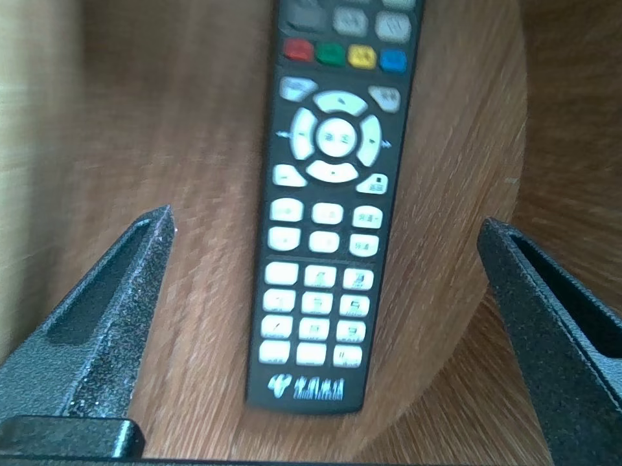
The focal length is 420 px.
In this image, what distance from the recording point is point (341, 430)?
0.209 m

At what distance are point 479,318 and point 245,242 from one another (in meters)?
0.113

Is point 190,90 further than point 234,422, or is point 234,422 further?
point 234,422

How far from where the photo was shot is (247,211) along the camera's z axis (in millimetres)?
184

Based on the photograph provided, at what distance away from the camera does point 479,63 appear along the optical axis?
171 millimetres

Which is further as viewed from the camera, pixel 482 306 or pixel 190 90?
pixel 482 306

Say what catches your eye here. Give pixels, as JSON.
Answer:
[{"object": "black remote control", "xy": [326, 214]}]

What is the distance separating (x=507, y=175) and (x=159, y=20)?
0.152 metres

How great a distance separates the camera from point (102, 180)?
17.1 centimetres

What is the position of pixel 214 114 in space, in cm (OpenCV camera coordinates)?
(-3.9, -4.7, 16.9)

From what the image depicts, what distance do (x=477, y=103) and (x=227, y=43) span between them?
0.334ft

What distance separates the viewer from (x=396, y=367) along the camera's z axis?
8.02 inches

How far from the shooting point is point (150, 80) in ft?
0.528

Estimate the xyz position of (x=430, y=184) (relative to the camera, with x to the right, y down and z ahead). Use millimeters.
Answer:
(50, -20, 181)

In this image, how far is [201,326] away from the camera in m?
0.194

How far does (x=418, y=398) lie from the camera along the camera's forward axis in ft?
0.684

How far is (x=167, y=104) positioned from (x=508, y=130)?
0.457 ft
